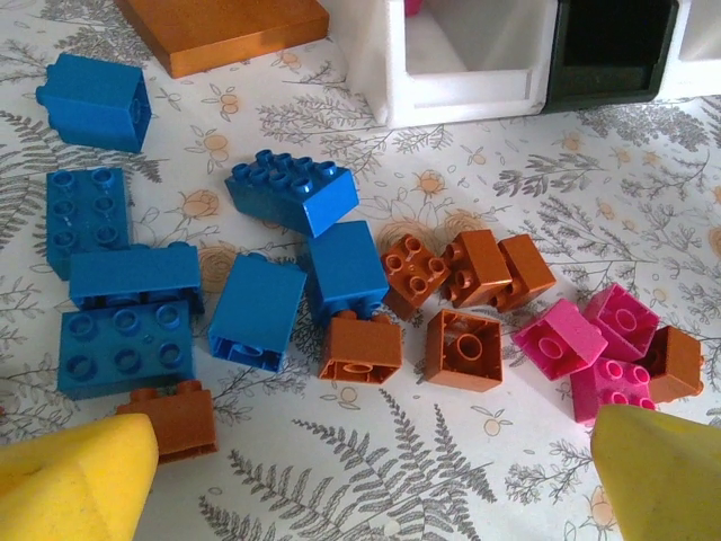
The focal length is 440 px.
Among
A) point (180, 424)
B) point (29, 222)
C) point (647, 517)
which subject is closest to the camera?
point (647, 517)

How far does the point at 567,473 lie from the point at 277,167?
209 mm

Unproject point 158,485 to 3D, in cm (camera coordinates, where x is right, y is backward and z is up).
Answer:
(-8.1, -17.1, -8.4)

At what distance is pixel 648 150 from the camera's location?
0.36m

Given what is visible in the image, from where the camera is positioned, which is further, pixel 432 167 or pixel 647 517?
pixel 432 167

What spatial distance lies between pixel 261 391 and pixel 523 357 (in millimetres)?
139

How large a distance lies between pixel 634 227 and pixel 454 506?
23.6 centimetres

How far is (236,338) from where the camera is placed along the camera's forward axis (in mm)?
174

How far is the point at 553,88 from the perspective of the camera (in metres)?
0.30

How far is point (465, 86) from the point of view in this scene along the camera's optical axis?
0.27m

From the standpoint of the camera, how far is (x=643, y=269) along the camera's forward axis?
0.961 feet

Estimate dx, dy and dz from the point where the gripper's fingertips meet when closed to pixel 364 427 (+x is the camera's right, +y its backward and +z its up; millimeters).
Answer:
(-2, -107, -37)

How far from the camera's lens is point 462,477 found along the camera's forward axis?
201mm

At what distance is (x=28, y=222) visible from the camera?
0.21 metres

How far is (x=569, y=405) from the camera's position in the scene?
0.761ft

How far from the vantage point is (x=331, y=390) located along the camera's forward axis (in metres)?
0.20

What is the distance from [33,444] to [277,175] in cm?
15.1

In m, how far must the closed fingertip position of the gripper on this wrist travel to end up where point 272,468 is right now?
0.11

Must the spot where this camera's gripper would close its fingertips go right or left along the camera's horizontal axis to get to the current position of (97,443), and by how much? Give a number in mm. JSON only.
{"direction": "left", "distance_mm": 49}

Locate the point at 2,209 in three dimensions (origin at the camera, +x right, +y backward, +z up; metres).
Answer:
(-0.172, -0.207, 0.030)

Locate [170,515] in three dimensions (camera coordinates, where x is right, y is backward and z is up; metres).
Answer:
(-0.075, -0.168, -0.094)

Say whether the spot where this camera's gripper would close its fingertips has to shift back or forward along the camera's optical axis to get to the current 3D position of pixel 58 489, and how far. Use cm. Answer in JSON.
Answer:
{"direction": "back", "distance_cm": 2.7}

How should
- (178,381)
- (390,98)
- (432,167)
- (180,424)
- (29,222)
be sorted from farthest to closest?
(432,167) > (390,98) > (29,222) > (178,381) > (180,424)

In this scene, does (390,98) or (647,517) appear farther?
(390,98)

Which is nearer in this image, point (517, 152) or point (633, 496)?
point (633, 496)

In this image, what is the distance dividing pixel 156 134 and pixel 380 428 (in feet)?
0.66

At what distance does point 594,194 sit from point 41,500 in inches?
13.54
